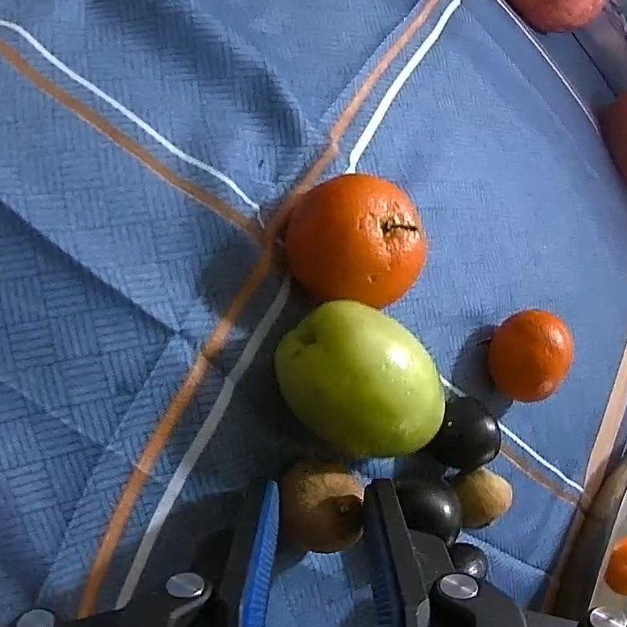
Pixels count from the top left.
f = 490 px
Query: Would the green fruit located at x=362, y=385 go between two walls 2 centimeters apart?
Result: no
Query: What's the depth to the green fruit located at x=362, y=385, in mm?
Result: about 118 millimeters
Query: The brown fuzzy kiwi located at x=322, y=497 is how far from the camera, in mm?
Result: about 129 millimeters
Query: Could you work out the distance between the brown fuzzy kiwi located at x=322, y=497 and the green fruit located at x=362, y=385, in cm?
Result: about 3.4 centimeters
